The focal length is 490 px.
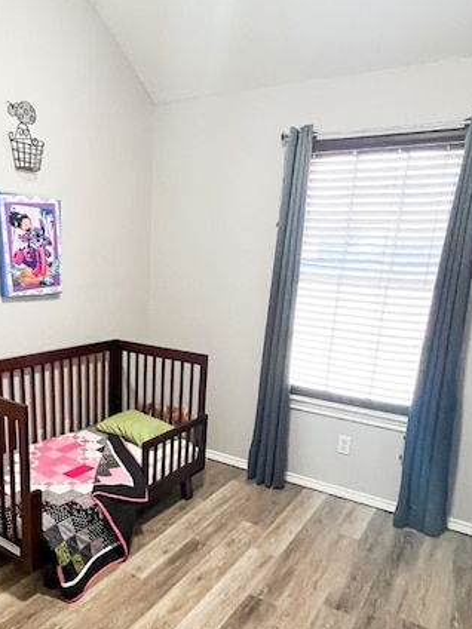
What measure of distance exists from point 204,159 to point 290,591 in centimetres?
250

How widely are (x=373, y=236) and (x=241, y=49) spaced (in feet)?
3.94

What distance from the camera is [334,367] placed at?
9.69ft

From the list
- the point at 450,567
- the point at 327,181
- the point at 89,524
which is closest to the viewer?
the point at 89,524

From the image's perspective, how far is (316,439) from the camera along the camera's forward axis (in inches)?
118

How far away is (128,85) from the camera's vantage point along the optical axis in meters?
3.12

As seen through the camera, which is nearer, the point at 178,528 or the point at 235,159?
the point at 178,528

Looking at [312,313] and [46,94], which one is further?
[312,313]

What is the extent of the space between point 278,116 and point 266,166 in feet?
0.86

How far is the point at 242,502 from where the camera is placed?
2733 millimetres

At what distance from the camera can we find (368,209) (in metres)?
2.85

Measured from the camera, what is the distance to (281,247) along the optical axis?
2914 mm

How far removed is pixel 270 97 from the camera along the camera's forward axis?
305 cm

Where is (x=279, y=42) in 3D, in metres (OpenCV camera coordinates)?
(0.17, -1.32, 2.77)

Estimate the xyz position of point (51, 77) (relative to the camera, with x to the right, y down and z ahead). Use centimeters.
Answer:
(-95, -115, 254)

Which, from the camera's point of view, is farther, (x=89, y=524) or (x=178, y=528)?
(x=178, y=528)

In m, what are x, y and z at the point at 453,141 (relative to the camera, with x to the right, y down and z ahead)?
(0.97, -0.76, 2.65)

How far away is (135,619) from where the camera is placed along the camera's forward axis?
1.70 m

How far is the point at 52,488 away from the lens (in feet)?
6.43

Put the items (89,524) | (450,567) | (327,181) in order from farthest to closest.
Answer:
1. (327,181)
2. (450,567)
3. (89,524)

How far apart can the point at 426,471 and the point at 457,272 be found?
0.99 m

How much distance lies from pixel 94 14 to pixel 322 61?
1.22 m

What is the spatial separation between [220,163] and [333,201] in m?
0.74
